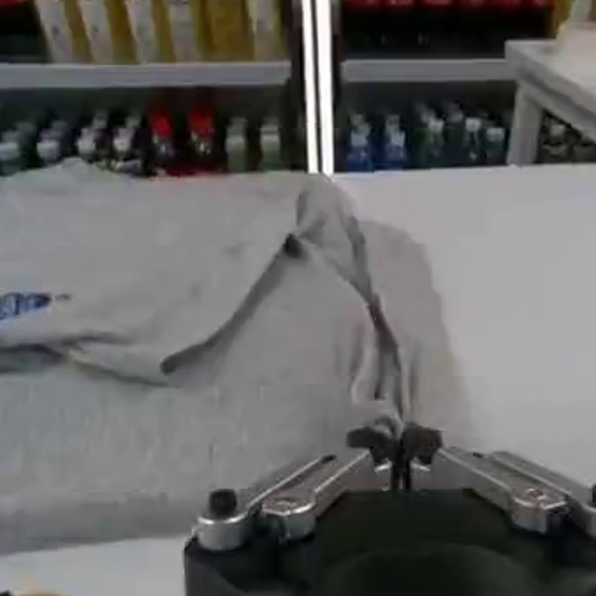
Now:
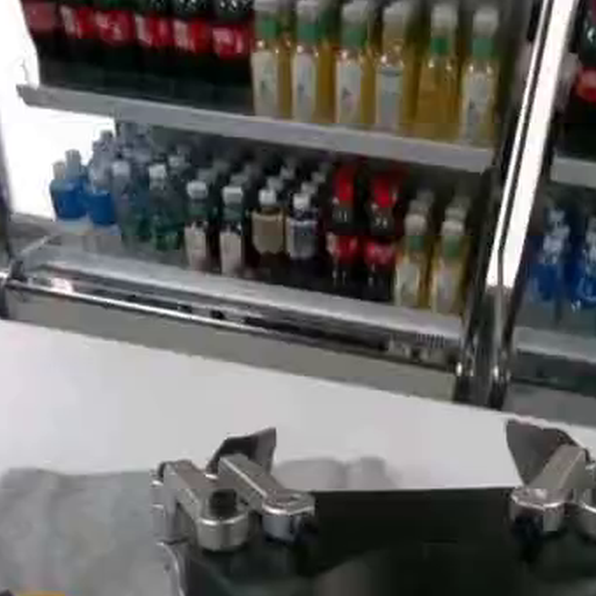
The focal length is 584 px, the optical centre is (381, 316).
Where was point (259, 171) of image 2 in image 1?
[69, 126]
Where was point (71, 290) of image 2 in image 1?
out of view
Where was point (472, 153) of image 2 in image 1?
[271, 67]
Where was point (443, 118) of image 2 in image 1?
[238, 40]
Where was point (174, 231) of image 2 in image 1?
out of view
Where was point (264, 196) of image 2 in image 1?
[82, 145]
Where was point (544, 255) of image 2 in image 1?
[352, 151]
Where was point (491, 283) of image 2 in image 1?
[315, 180]
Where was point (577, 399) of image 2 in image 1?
hidden
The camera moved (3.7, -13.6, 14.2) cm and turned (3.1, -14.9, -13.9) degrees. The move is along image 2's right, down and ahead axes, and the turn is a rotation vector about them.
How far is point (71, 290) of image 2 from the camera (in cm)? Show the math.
Match in image 1: out of view, so can't triangulate
Estimated depth ≈ 119.5 cm
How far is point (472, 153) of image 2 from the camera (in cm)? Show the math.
Match in image 1: (271, 67)
Lens distortion: small
Corrected for the turn = (271, 67) rotated by (-3.1, 14.9, 13.9) degrees = (481, 103)
Disparity in y = 103 − 153 = -50 px
Pixels from centre = 103 − 316 = -213 px
Depth = (focal length × move down − pixels from centre × move ahead) / disparity = (584 × (-13.6) − (-213) × 14.2) / (-50) = (-7942.4 − (-3024.6)) / (-50) = -4917.8 / (-50) = 98.4 cm
